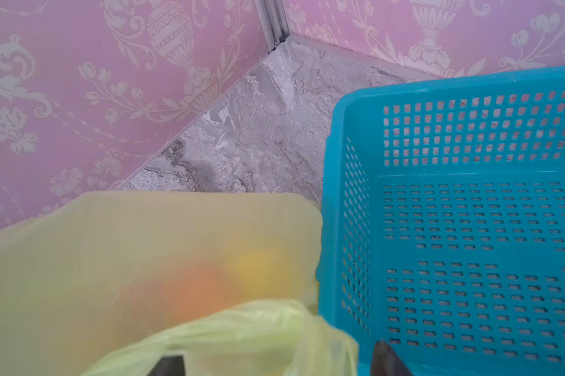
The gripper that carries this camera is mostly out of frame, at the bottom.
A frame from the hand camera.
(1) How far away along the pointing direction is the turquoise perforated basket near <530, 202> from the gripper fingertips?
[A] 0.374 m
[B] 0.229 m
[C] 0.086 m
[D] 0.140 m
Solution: [B]
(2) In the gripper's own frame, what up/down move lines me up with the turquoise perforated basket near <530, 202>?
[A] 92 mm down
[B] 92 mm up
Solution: [A]
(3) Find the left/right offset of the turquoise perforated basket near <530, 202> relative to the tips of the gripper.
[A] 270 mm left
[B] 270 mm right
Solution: [B]
